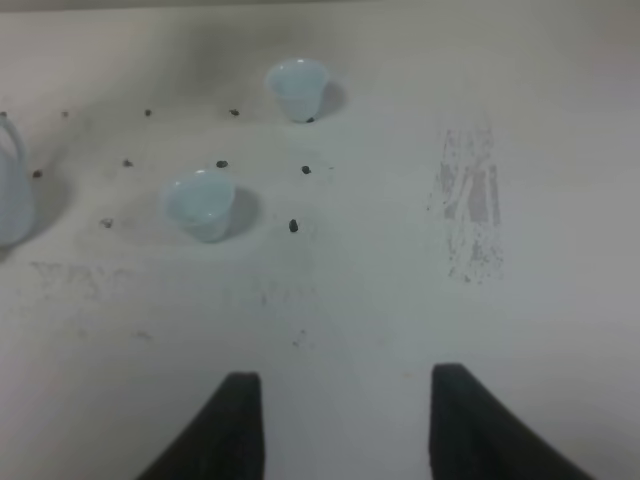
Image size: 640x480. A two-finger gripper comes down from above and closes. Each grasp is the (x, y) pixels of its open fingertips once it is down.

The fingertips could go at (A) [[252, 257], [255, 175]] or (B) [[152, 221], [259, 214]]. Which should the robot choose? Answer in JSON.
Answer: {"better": "B", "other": "slips"}

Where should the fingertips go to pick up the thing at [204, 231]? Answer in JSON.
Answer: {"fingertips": [[157, 237], [253, 204]]}

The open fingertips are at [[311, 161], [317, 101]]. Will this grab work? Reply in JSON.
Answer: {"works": false, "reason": "finger_hits_object"}

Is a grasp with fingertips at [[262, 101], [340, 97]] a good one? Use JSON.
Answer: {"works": true}

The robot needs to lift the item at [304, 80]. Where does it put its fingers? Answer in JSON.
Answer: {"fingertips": [[259, 108], [341, 95]]}

